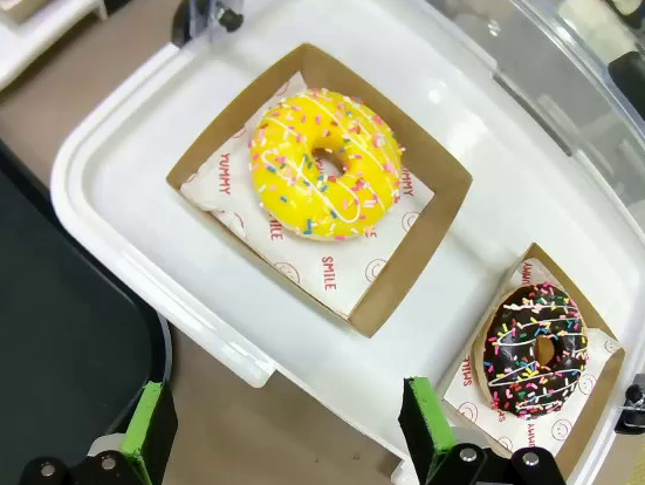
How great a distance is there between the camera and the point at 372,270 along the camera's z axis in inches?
10.46

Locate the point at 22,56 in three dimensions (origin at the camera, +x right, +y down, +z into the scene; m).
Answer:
(-0.202, -0.128, 0.215)

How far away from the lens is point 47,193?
8.74 inches

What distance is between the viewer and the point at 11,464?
188mm

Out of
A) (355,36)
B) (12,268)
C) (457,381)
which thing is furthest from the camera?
(355,36)

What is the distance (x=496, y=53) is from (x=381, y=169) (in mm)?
166

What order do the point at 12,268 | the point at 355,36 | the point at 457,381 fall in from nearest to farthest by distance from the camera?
1. the point at 12,268
2. the point at 457,381
3. the point at 355,36

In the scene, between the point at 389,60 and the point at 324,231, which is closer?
the point at 324,231

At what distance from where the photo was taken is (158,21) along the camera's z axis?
0.272 meters

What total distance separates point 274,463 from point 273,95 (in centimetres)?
23.4

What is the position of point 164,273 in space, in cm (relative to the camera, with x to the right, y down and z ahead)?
(-8.6, 1.7, 21.8)

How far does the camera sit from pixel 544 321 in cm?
25.0

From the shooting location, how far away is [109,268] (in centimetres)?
23.0

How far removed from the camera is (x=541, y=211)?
319mm

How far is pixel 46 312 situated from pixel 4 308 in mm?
32

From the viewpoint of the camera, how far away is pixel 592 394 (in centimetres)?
28.1

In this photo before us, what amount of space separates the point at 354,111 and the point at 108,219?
16.0cm

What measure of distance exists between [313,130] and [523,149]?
19.9 centimetres

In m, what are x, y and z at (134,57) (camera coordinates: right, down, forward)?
(-0.133, -0.132, 0.261)

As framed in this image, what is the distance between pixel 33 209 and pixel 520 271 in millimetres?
329

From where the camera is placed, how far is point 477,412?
265 mm

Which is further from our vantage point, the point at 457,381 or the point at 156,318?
the point at 457,381

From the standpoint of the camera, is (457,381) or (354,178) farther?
(457,381)
